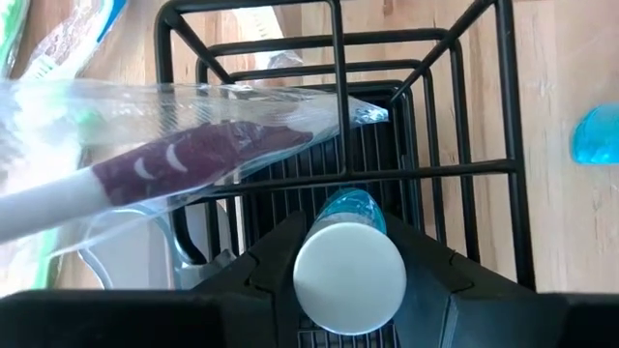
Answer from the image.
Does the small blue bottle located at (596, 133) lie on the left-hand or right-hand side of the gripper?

I'd say right.

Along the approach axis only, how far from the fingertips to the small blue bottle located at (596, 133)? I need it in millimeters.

The small blue bottle located at (596, 133) is 43 millimeters ahead.

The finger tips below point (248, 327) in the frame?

No.

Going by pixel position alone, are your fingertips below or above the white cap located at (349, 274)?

In the camera image, the fingertips are above the white cap located at (349, 274).

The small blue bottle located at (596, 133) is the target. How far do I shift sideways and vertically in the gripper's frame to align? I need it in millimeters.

The in-plane displacement from the gripper axis to the small blue bottle located at (596, 133) amounts to 119 millimeters to the right and 26 millimeters up.

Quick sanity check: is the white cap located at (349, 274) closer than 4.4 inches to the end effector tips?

Yes.

